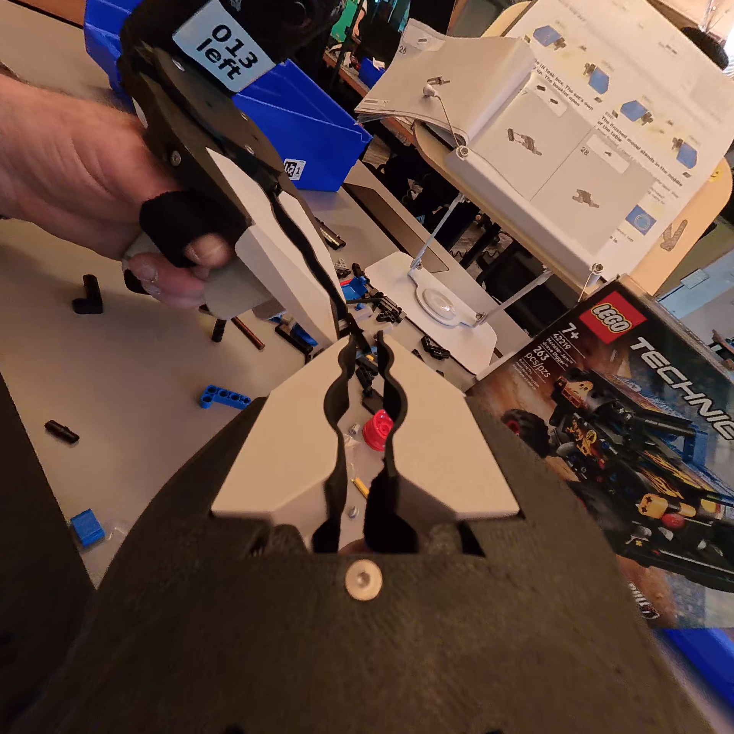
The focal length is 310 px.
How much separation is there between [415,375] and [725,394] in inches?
9.75

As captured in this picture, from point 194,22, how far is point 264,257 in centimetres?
11.2

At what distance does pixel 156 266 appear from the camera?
0.551 ft

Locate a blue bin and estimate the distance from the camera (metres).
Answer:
[302, 131], 0.399 metres

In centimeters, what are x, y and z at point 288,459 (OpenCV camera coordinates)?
(-1.9, 2.2, 7.4)

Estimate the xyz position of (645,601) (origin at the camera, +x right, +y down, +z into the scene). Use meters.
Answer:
(0.246, 0.206, 0.271)

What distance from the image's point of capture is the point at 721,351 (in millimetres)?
4319

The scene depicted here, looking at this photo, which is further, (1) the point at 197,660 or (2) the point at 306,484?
(2) the point at 306,484

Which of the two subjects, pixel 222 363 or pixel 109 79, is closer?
pixel 222 363

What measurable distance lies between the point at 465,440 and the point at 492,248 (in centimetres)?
375.4

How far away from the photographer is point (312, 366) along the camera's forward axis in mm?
108

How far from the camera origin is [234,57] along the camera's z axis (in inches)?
6.15

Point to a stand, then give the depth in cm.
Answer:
(508, 201), 33.1 cm

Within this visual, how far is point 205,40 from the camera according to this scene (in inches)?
5.74

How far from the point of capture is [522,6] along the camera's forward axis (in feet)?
1.19

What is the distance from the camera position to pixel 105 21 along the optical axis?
13.80 inches

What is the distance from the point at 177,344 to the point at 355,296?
21.4cm

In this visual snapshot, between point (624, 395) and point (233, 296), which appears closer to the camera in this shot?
point (233, 296)

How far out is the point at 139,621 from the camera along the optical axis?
0.05 metres
